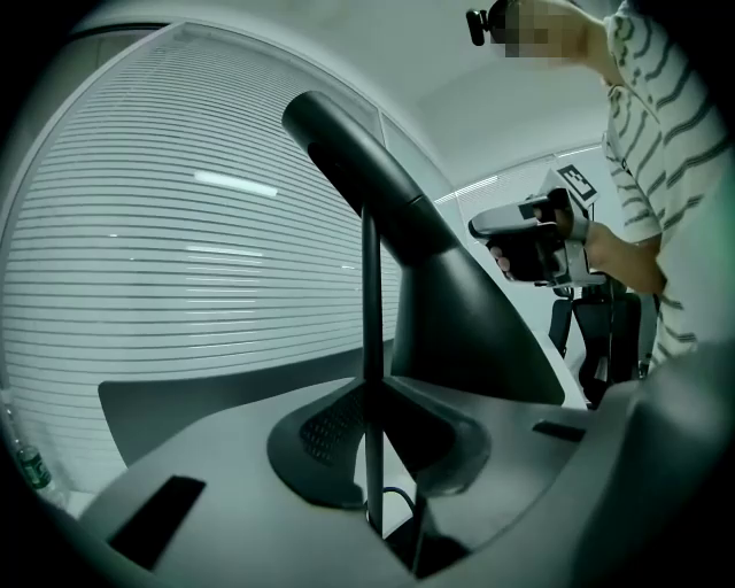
[request] What is the depth value of the spot at (332,303)?
(A) 47 cm
(B) 26 cm
(C) 86 cm
(D) 156 cm
[reply] A
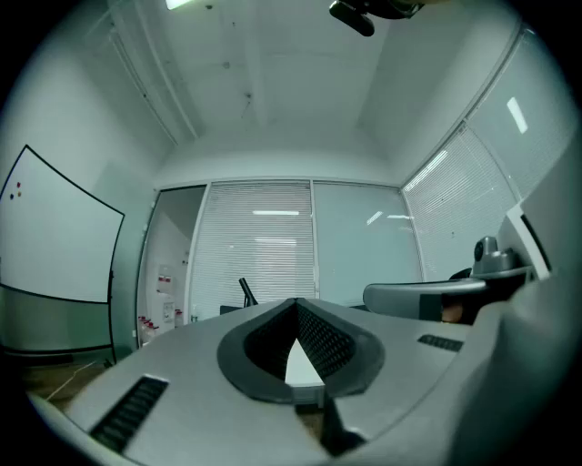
[request] What is the depth value of the lamp at (247,292)?
(A) 83 cm
(B) 176 cm
[reply] A
